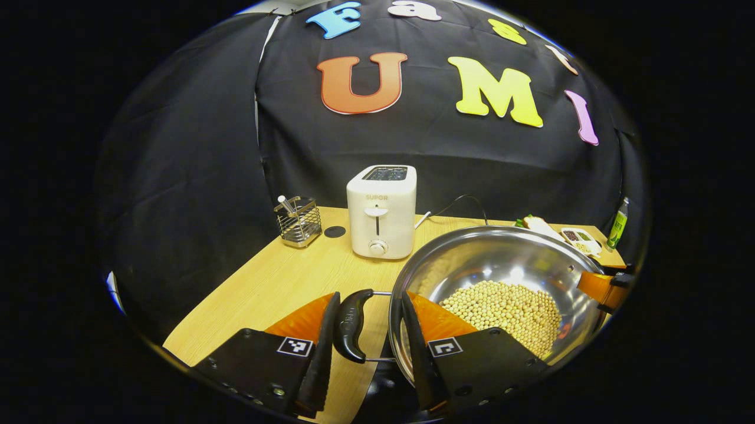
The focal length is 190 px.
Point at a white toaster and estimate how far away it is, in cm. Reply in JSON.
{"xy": [381, 190], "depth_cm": 28.3}
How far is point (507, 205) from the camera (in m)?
0.536
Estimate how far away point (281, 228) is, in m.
0.368
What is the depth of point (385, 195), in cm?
28.3
